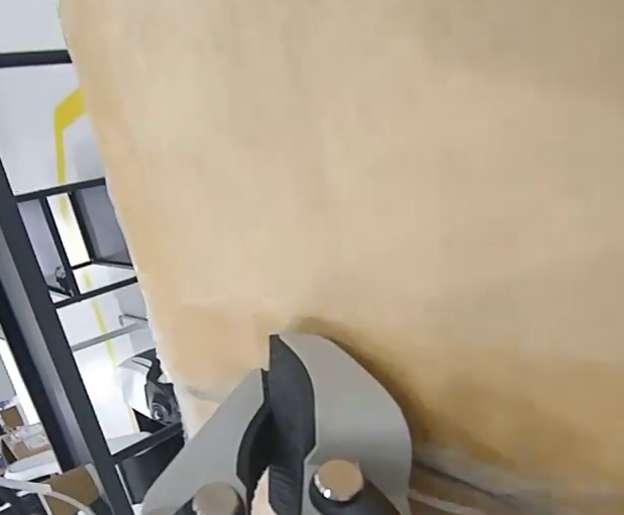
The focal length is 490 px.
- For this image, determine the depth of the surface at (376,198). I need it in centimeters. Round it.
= 9
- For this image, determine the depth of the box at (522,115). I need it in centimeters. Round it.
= 7
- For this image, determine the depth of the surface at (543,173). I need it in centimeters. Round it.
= 7
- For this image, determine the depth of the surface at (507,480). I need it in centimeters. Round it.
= 9
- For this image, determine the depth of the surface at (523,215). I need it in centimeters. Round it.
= 7
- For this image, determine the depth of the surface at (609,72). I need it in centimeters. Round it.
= 6
